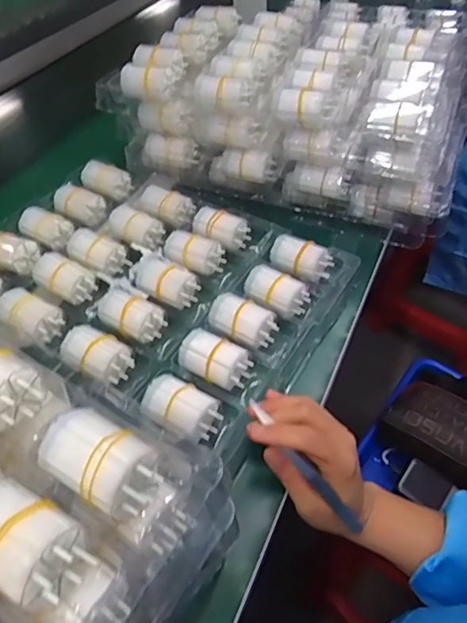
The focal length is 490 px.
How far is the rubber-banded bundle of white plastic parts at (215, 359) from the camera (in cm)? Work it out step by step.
Edges: (181, 342), (248, 377)
Real size ≈ 6.9 cm
Size in the image = √((248 - 181)² + (377 - 342)²) = 76 px
Depth = focal length × real size / size in the image = 490 × 6.9 / 76 = 44.5 cm
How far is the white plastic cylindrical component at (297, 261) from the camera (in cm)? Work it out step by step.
Edges: (270, 249), (328, 275)
Real size ≈ 7.0 cm
Size in the image = √((328 - 270)² + (275 - 249)²) = 64 px
Depth = focal length × real size / size in the image = 490 × 7.0 / 64 = 53.6 cm
